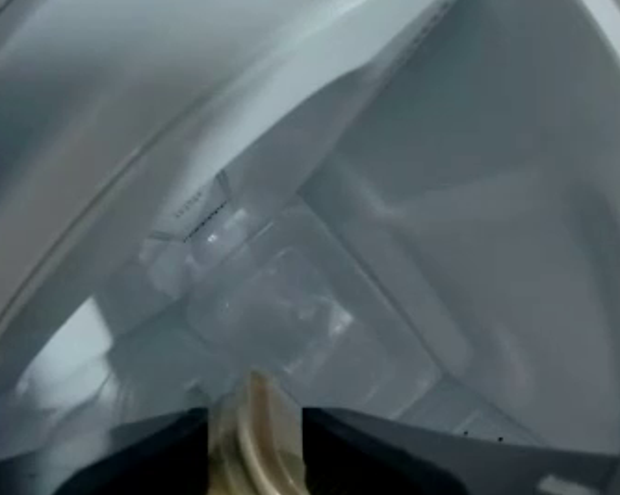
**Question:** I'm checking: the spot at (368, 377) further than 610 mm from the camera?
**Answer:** nope

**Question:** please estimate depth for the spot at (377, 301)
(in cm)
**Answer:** 31.4 cm or so.

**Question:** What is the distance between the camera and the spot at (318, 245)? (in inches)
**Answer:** 11.9 in from the camera.

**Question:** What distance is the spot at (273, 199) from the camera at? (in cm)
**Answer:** Depth: 23.3 cm.

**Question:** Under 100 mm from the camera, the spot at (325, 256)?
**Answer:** nope

